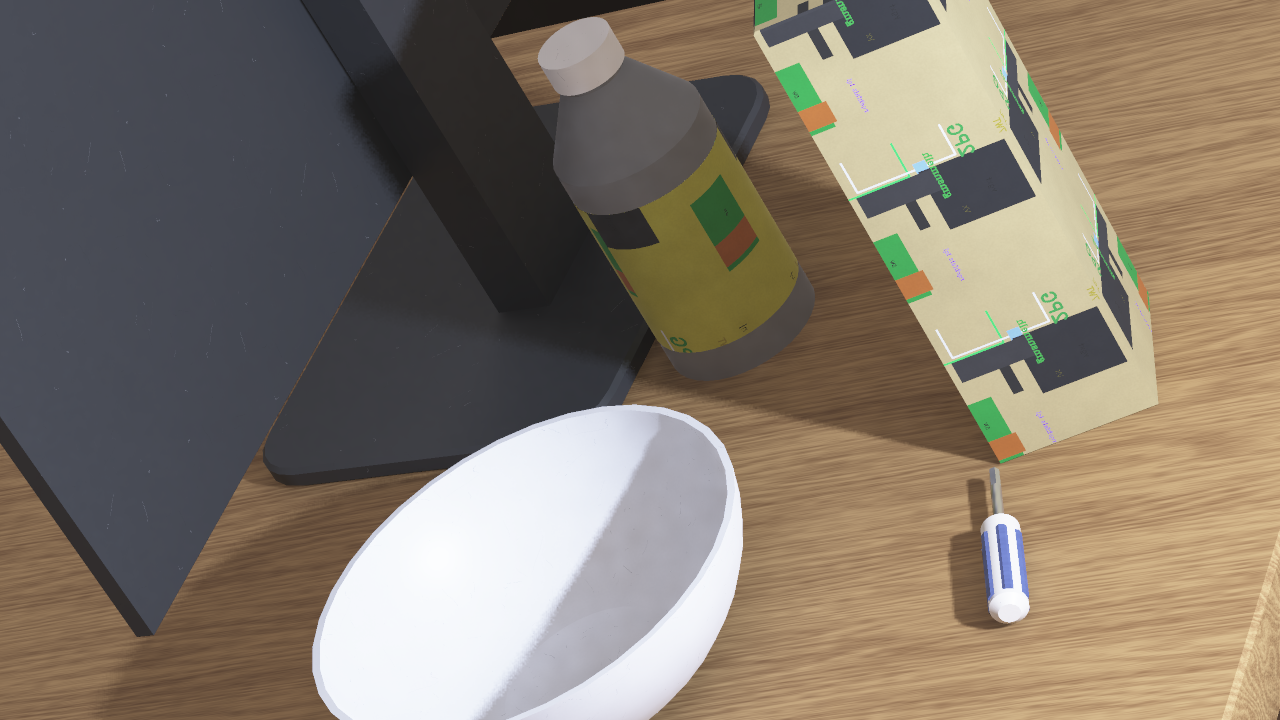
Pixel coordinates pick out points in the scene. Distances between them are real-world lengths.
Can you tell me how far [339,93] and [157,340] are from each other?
0.158 m

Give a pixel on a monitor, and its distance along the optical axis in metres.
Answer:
(248, 241), 2.141 metres

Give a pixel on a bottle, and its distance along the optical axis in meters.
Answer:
[672,207], 2.131 meters

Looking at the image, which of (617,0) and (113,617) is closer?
(113,617)

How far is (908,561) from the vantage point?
6.671ft

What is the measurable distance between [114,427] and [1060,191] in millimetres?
355

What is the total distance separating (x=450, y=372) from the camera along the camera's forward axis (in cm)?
225.3

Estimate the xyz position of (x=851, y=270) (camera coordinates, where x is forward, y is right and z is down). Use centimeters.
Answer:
(219.3, 8.2, -3.5)

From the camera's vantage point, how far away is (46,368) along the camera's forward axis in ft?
6.676

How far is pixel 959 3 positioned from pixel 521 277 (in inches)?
13.27

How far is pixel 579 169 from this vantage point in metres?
2.130

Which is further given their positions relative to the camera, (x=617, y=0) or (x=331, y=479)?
(x=617, y=0)

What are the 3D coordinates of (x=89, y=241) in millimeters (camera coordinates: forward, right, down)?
(2063, -200, -43)

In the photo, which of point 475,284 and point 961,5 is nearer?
point 961,5

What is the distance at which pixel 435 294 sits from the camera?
2.303 meters

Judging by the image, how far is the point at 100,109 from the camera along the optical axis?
207.6 cm

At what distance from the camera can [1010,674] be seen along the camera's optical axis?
1.956 metres

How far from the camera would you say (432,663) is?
2.090 m

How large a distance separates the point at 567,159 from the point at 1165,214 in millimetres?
225
